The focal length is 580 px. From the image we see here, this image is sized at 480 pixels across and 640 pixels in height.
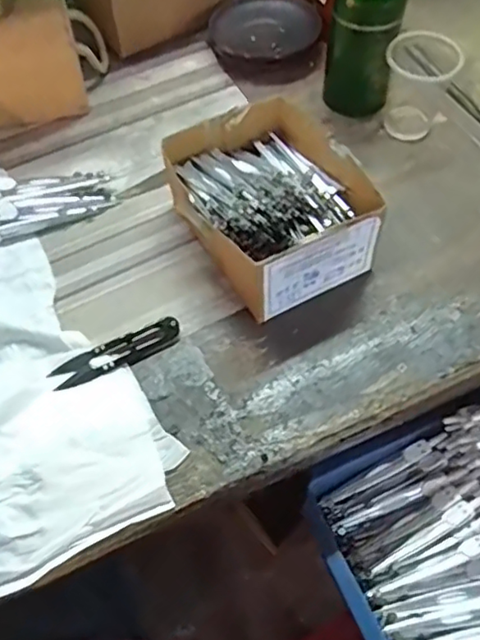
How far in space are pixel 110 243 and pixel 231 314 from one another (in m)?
0.128

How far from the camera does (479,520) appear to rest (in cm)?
45.3

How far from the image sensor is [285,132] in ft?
1.703

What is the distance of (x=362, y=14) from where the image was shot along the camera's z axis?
519mm

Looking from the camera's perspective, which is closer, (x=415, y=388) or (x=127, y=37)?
(x=415, y=388)

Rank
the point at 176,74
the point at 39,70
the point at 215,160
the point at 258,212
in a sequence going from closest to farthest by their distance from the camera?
1. the point at 258,212
2. the point at 215,160
3. the point at 39,70
4. the point at 176,74

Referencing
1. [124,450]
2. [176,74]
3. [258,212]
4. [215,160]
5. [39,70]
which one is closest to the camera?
[124,450]

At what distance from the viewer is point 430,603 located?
17.61 inches

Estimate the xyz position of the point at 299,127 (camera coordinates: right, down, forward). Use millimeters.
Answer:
(50, -160, 505)

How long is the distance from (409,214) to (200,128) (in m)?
0.191

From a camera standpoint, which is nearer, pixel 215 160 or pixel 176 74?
pixel 215 160

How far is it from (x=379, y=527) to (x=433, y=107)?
0.399 metres

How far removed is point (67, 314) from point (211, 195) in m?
0.147

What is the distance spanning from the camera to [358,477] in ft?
1.620

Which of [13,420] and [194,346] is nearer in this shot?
[13,420]

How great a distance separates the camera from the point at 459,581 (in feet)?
1.472

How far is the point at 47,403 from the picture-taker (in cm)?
41.8

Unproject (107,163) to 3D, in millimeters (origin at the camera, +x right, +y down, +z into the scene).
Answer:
(-124, -145, 565)

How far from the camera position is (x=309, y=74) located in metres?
0.630

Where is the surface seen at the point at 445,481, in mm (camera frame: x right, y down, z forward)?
(172, 135, 474)

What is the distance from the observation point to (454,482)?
472 millimetres

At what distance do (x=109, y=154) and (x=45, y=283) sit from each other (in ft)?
0.529

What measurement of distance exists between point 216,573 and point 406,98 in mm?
710
